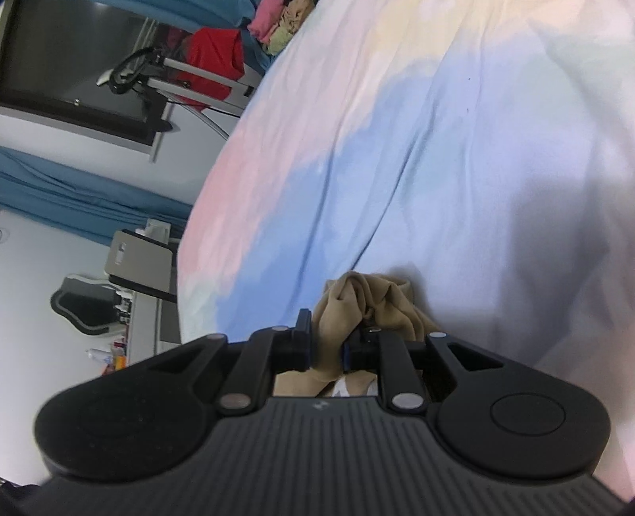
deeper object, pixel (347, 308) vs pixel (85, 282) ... pixel (85, 282)
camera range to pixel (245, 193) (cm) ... 37.3
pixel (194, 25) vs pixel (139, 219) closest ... pixel (194, 25)
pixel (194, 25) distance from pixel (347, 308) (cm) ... 147.2
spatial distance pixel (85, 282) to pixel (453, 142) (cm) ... 203.4
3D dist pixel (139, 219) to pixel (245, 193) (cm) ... 169.3
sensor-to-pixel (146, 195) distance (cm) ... 163.2
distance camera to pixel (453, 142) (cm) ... 13.9
